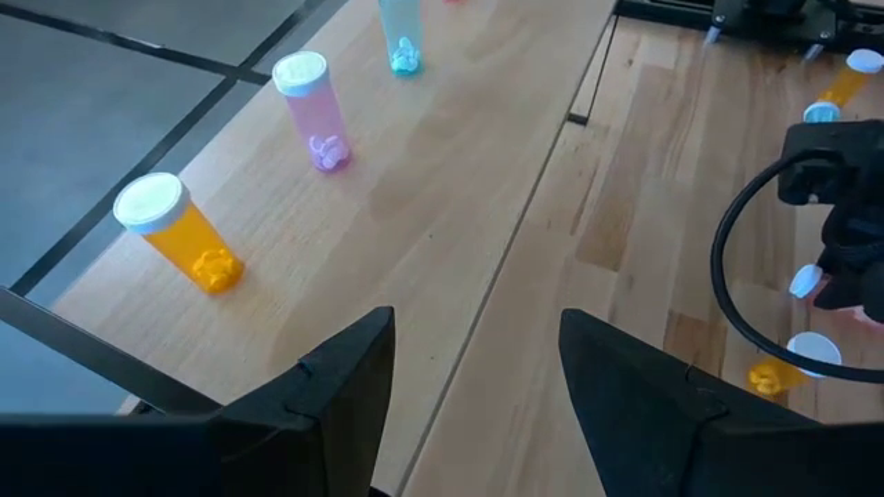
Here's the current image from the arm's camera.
**Question:** How far do the fingertips need to slide left or right to match up with the pink bottle at <301, 80>? Report lengths in mm. Use a full sentence.
**Answer:** The side offset from the fingertips to the pink bottle at <301, 80> works out to 77 mm to the left.

**Question:** How far do the fingertips need to slide left or right to match up with the orange bottle at <158, 213>? Report lengths in mm. Use a full sentence.
**Answer:** The side offset from the fingertips to the orange bottle at <158, 213> works out to 119 mm to the left.

**Question:** vertical offset, wrist-cam image, gripper line to the pink bottle at <301, 80>
Report lengths in mm. Use a full sentence.
**Answer:** In the wrist camera image, the vertical offset of the pink bottle at <301, 80> from the gripper's pointing line is 60 mm up.

